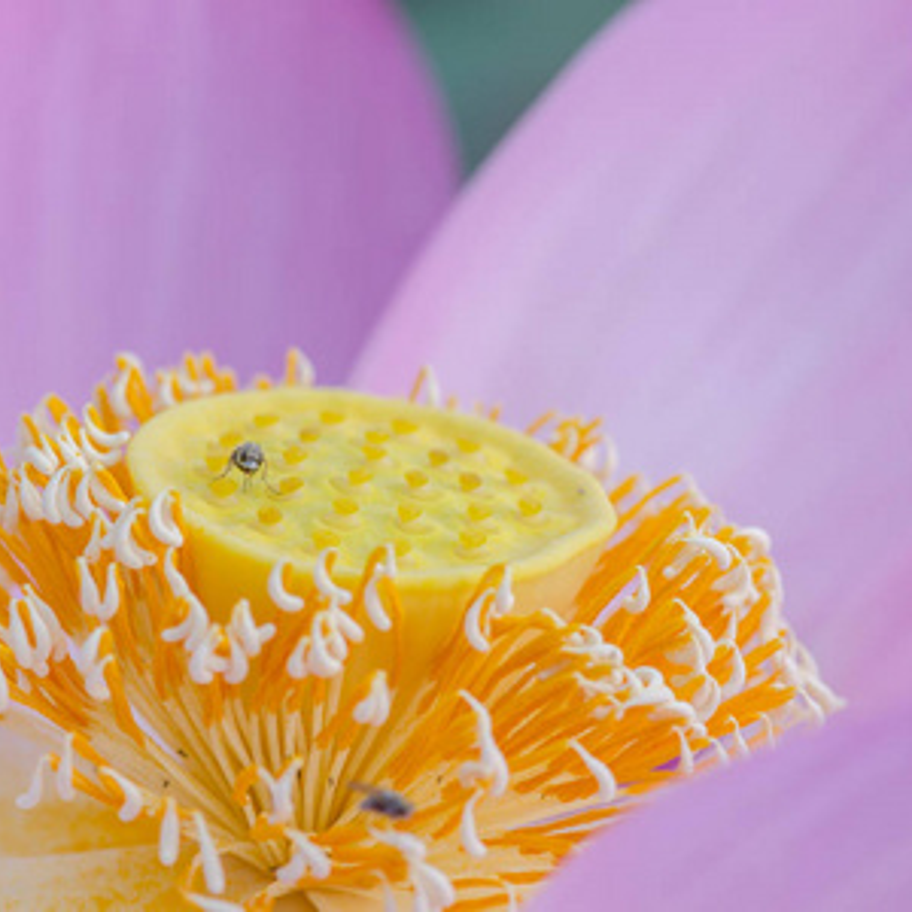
### wondering how long the yellow seed pod @ (372,500) is
In cm, please.
~3.0 cm.

### How far would I have to move to get from the white anther @ (484,752) to the yellow seed pod @ (372,500) in a straight line, in cm?
~2.2 cm.

### What is the distance between the camera and the yellow seed pod @ (372,500), in cm?
~18.4 cm.

